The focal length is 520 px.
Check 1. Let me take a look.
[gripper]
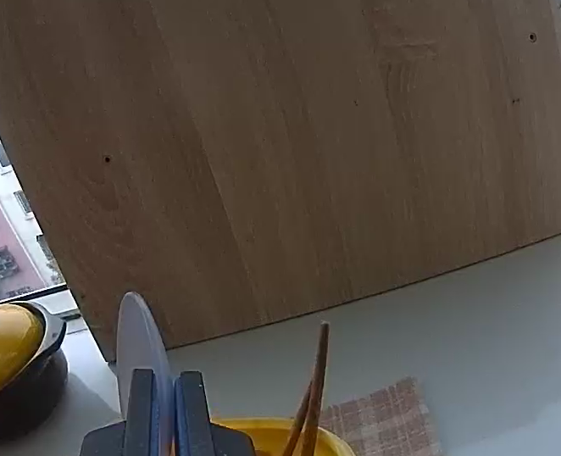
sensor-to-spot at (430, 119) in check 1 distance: 456 mm
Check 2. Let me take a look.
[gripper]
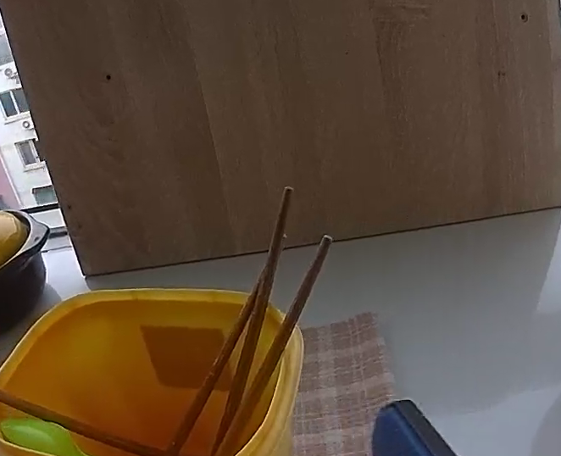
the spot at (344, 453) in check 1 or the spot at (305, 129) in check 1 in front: The spot at (344, 453) in check 1
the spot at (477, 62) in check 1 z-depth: 439 mm
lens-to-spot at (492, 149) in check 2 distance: 510 mm
